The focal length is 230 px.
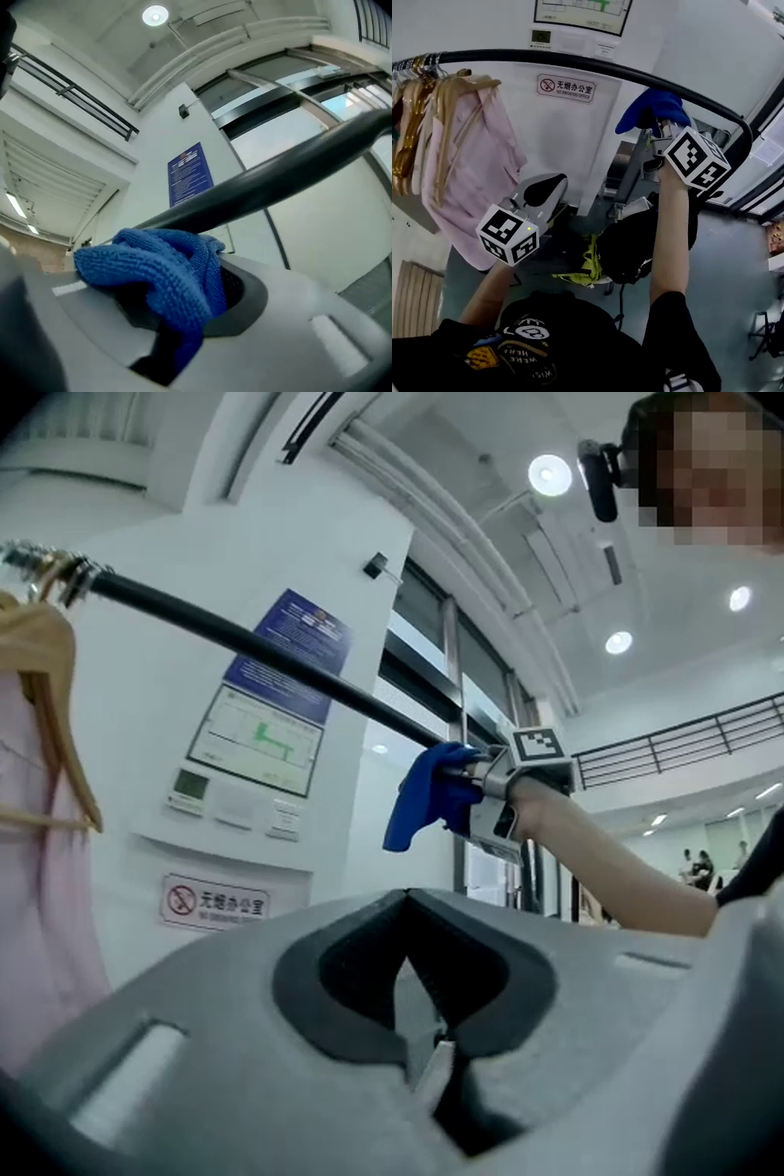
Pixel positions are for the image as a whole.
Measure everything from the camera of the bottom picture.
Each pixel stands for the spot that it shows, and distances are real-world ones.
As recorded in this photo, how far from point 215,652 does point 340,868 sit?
67.1 cm

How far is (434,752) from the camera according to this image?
281 mm

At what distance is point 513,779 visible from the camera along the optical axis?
0.782ft

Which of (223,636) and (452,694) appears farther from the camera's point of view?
(452,694)

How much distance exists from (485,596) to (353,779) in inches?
128.88

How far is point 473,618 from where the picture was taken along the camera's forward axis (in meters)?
2.653

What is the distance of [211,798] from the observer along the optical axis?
17.29 inches

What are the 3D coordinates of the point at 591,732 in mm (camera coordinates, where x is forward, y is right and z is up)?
(3829, 4193, 1084)

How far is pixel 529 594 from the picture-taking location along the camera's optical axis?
2.673 meters

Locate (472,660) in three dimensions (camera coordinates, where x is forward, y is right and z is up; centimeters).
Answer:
(258.5, 99.2, 155.3)

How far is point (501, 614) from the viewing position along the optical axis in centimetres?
263.1

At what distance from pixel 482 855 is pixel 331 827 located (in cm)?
138.7

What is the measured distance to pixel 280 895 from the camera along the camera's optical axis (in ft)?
1.705

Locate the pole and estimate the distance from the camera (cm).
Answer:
(258,645), 18.8 cm

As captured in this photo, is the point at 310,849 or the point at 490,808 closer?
the point at 490,808

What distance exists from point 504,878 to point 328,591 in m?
2.256

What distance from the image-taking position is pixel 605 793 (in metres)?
3.389

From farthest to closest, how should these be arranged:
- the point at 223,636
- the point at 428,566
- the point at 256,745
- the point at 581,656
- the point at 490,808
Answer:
the point at 581,656 → the point at 428,566 → the point at 256,745 → the point at 490,808 → the point at 223,636
